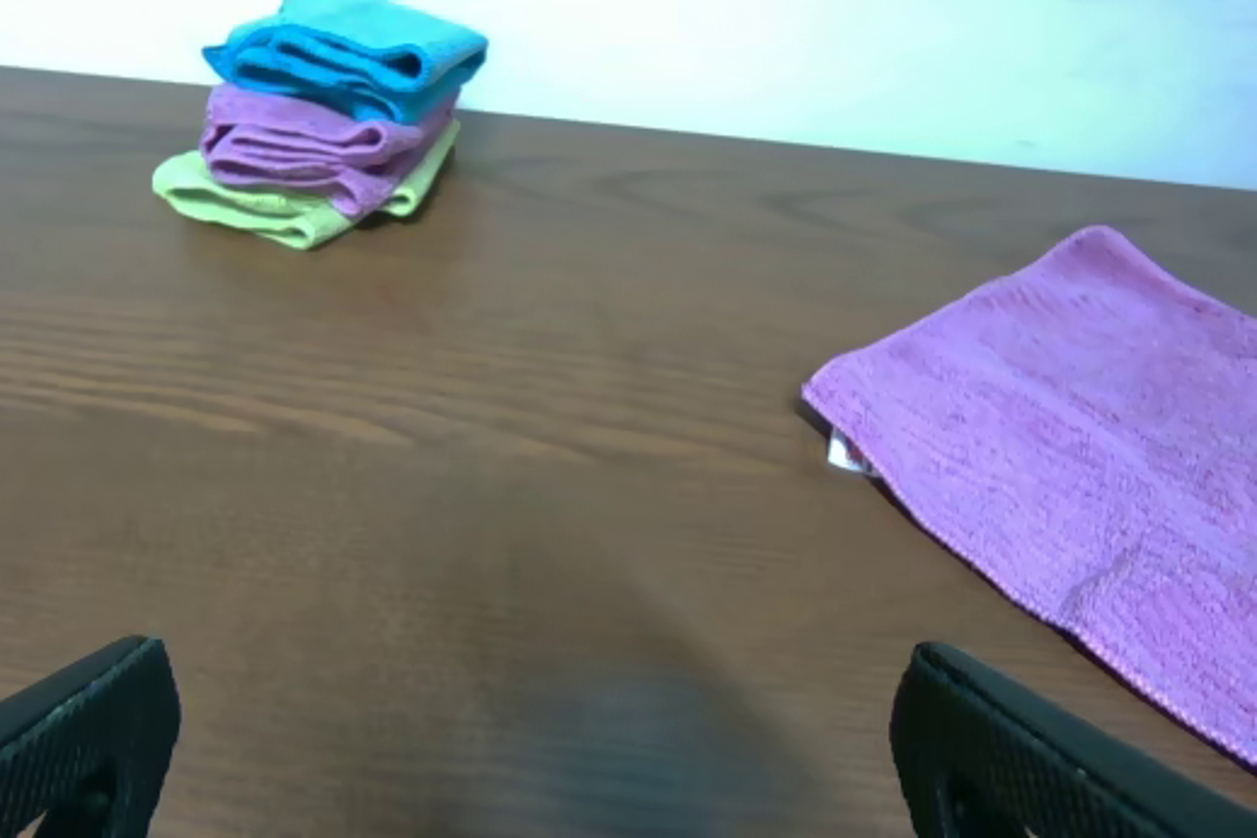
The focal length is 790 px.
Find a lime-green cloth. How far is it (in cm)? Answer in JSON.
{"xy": [294, 219], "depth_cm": 42.0}
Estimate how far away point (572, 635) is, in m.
0.265
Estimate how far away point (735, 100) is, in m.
0.589
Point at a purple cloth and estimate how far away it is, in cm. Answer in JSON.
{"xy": [277, 144], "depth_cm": 41.0}
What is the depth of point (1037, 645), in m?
0.281
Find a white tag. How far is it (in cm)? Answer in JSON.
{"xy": [844, 454], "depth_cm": 34.6}
